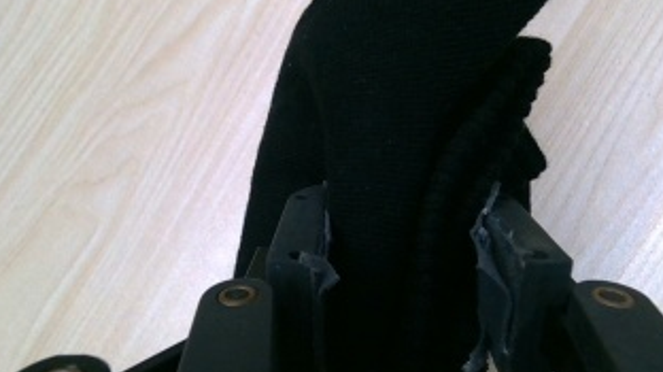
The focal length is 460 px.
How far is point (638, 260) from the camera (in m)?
0.144
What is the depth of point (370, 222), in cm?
8.9
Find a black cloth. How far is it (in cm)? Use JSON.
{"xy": [411, 77], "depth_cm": 8.4}
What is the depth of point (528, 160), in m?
0.105
